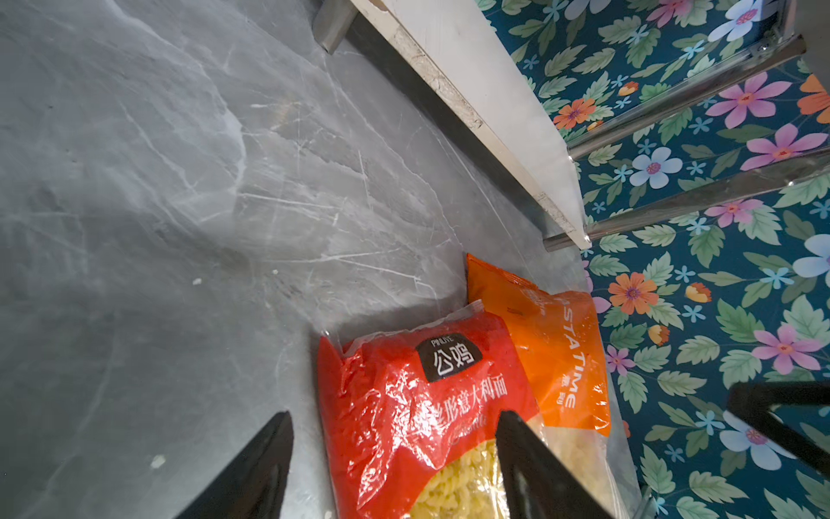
If this image were displayed mirrored, would the part of the orange bag at x=551, y=323 show up on the left or right half?
left
If we cropped this photo down to only its right half, would the part of the orange bag at x=551, y=323 still be in it?
yes
